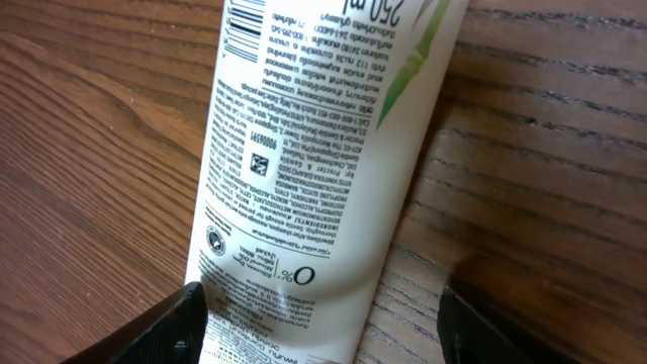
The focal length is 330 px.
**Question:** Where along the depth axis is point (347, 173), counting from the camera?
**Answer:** approx. 3 inches

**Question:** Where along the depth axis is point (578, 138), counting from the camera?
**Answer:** approx. 3 inches

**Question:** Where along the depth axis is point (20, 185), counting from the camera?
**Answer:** approx. 7 inches

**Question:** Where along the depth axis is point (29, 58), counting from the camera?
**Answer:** approx. 6 inches

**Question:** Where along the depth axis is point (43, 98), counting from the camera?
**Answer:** approx. 7 inches

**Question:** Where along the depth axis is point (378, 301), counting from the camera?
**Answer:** approx. 4 inches

